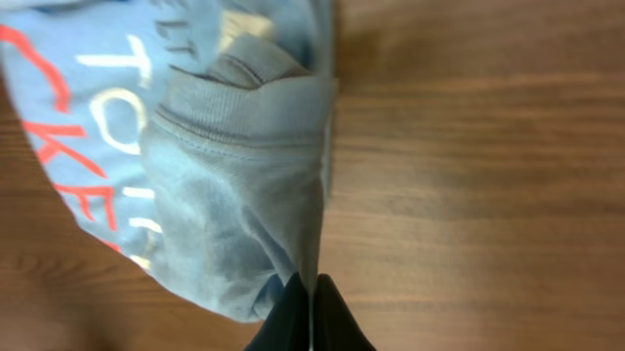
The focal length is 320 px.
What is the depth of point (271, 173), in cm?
13.7
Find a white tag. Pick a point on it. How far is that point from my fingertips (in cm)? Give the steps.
Where the fingertips would meet: at (308, 290), depth ≈ 9.5 cm
White tag: at (239, 23), depth ≈ 16.0 cm
Ahead = object depth - fingertip depth = 16.0 - 9.5 = 6.5 cm
Right of the fingertips ≈ -3.5 cm
Down from the fingertips ≈ -11.1 cm
Total distance = sqrt(ahead^2 + right^2 + down^2) = sqrt(6.5^2 + (-3.5)^2 + (-11.1)^2) = 13.3 cm
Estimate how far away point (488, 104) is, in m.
0.168
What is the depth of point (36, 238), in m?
0.341
